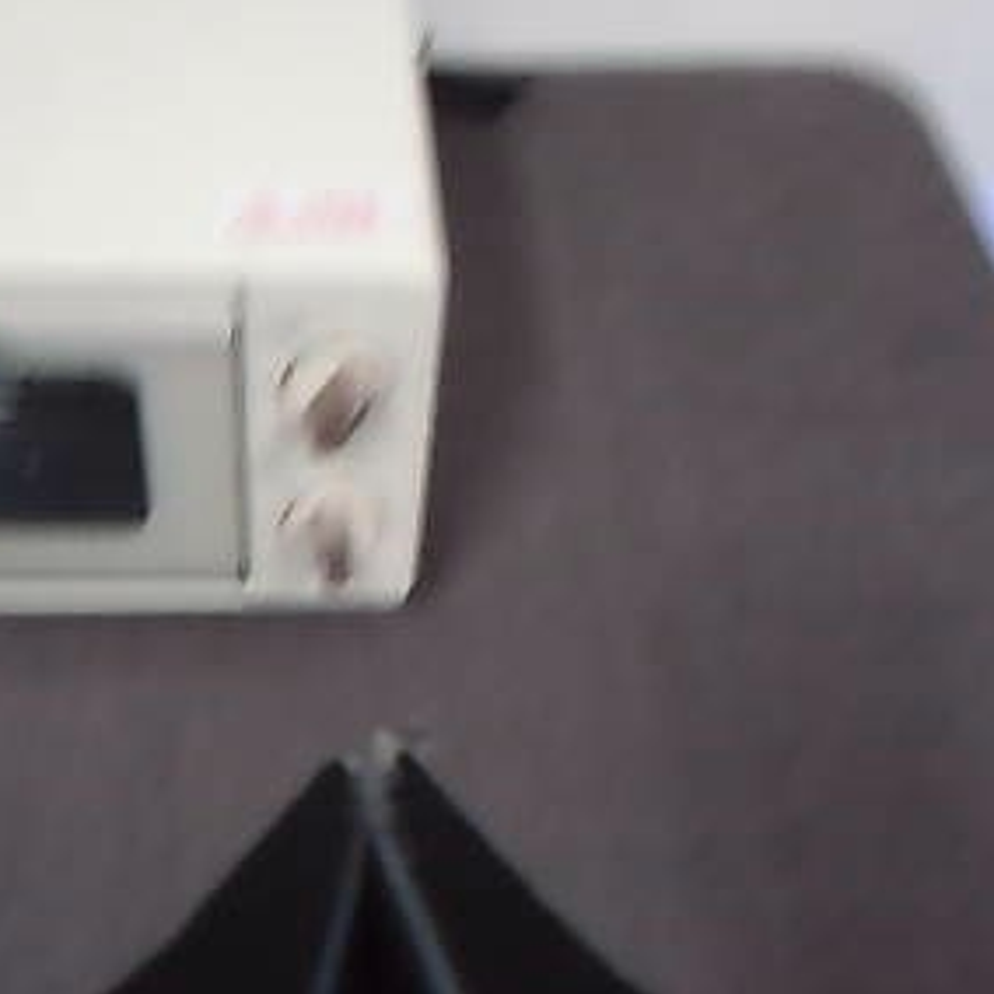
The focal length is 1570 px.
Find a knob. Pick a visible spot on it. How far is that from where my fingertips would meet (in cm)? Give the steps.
Where the fingertips would meet: pixel (380, 796), depth ≈ 13.4 cm
Knob: pixel (334, 383), depth ≈ 51.2 cm
Forward = object depth - fingertip depth = 51.2 - 13.4 = 37.8 cm
Right of the fingertips ≈ -1.5 cm
Down from the fingertips ≈ -6.1 cm
Straight-line distance = sqrt(forward^2 + right^2 + down^2) = sqrt(37.8^2 + (-1.5)^2 + (-6.1)^2) = 38.3 cm
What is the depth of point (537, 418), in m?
0.730
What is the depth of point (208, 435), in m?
0.538
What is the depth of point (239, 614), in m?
0.645
